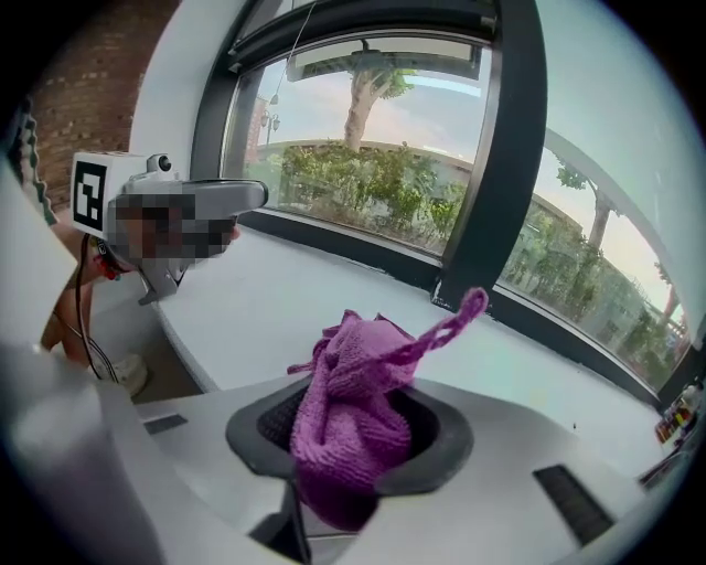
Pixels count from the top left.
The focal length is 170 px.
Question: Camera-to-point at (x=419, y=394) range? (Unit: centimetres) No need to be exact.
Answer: around 7 centimetres

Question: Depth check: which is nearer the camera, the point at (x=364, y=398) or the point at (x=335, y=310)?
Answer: the point at (x=364, y=398)

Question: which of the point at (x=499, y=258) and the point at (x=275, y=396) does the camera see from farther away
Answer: the point at (x=499, y=258)

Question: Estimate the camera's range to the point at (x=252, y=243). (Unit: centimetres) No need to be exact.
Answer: around 33 centimetres

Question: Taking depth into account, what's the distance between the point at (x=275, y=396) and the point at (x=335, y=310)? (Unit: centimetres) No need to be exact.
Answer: around 14 centimetres

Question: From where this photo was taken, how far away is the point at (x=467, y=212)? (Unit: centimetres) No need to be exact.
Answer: around 20 centimetres

